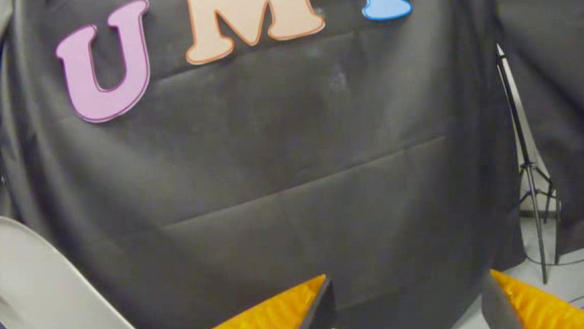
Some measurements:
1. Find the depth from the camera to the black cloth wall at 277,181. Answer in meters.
0.867
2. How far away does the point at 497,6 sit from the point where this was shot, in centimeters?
83.6
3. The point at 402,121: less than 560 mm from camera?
Nope
